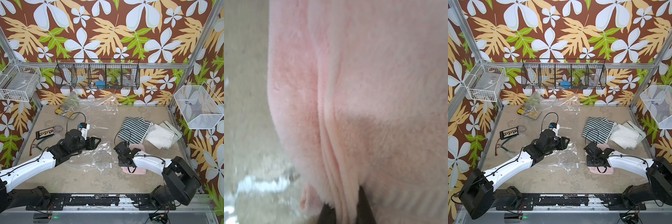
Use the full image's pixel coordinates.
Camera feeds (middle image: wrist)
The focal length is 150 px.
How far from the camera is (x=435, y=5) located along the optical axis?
7.7 cm

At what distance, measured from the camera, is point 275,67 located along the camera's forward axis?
0.10 m

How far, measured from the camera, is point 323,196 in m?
0.10

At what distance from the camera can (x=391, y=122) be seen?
95mm

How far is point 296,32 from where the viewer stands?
92 mm

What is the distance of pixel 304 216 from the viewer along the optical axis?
0.362 ft

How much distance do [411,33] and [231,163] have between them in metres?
0.14

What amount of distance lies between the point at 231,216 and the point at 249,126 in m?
0.07

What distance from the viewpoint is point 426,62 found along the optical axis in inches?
3.24

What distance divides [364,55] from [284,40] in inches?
1.94

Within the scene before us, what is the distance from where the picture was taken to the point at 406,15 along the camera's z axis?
3.14 inches

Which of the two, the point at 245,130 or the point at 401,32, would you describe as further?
the point at 245,130

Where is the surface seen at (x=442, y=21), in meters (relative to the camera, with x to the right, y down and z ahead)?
(0.057, -0.045, 0.078)

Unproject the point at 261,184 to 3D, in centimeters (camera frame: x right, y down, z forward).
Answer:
(-5.1, 4.7, 11.0)

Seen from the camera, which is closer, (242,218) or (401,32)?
(401,32)

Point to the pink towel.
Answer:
[410,79]
